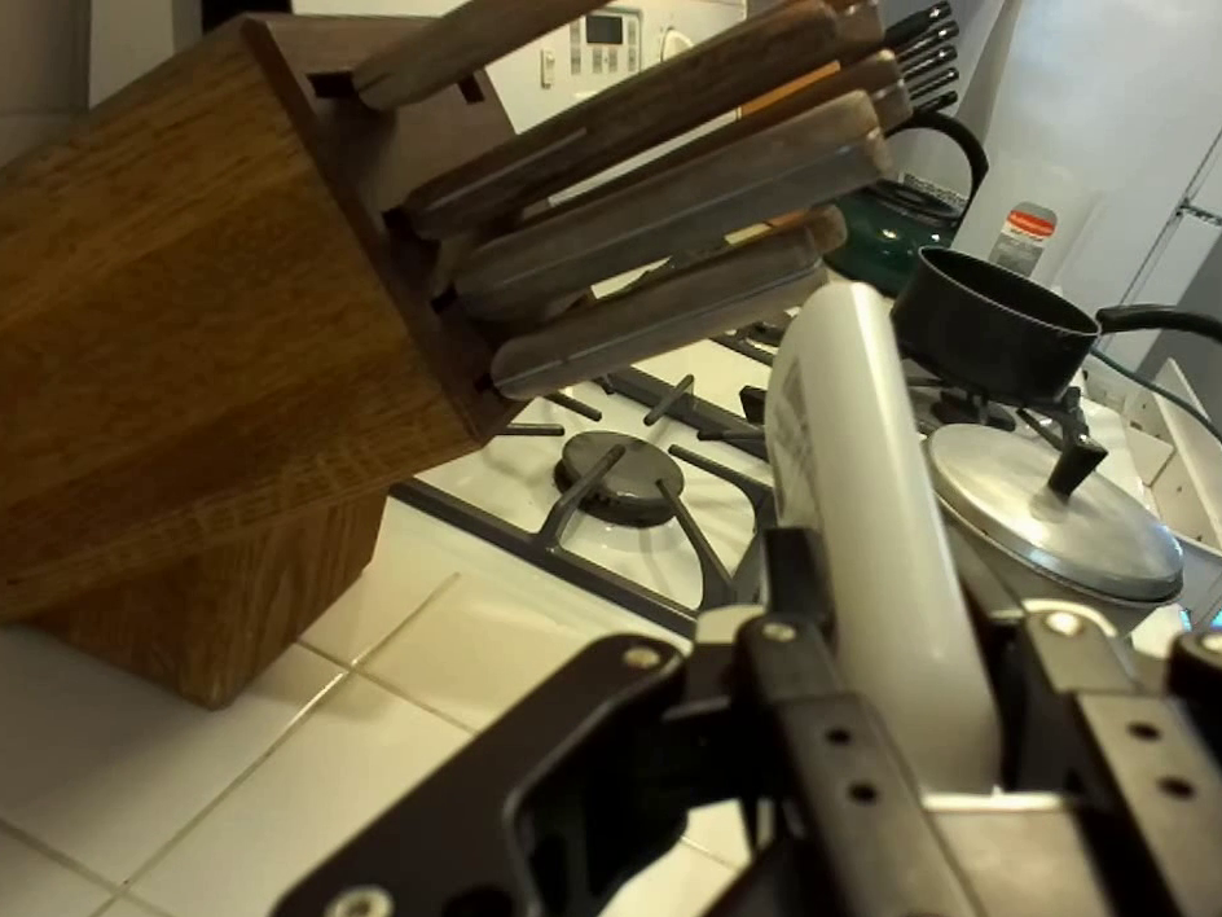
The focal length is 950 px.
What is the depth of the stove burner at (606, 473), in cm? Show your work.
True size ≈ 7.2 cm
Edges: (560, 456), (669, 497)
Size in pixels = √((669 - 560)² + (497 - 456)²) = 116 px
Distance = focal length · true size / size in pixels = 950 · 7.2 / 116 = 59.0 cm
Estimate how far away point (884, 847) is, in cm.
7.9
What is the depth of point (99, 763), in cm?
31.1
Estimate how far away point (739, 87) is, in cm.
24.0
